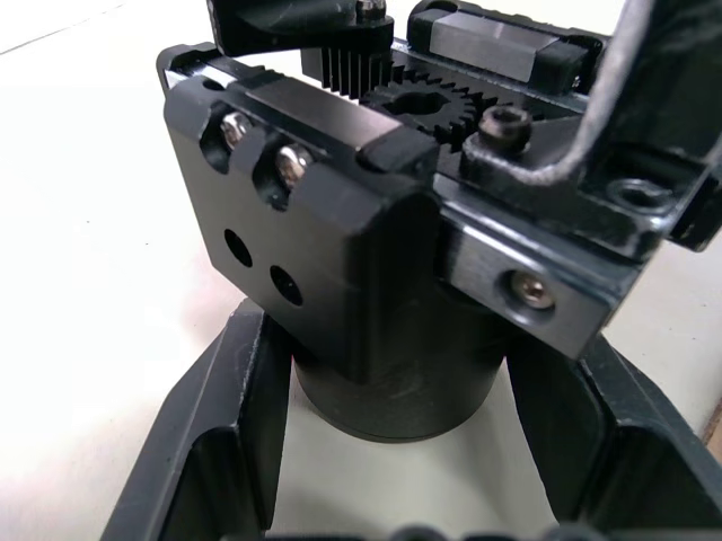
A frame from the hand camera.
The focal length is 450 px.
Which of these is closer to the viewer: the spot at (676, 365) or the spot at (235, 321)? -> The spot at (235, 321)
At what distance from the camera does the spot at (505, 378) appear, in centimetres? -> Approx. 10.1 centimeters
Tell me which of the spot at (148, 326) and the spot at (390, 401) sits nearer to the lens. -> The spot at (390, 401)
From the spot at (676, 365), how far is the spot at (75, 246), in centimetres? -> Approx. 16.0 centimeters
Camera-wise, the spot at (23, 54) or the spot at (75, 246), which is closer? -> The spot at (75, 246)
